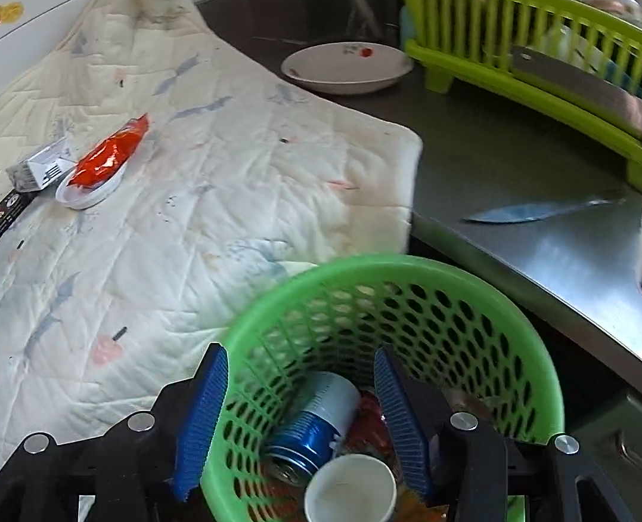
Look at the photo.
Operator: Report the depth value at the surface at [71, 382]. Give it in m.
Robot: 0.215 m from the camera.
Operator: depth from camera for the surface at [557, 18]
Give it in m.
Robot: That's 0.253 m.
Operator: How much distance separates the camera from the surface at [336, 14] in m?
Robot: It's about 0.606 m away.
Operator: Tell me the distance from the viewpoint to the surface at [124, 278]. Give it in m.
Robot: It's 0.269 m away.
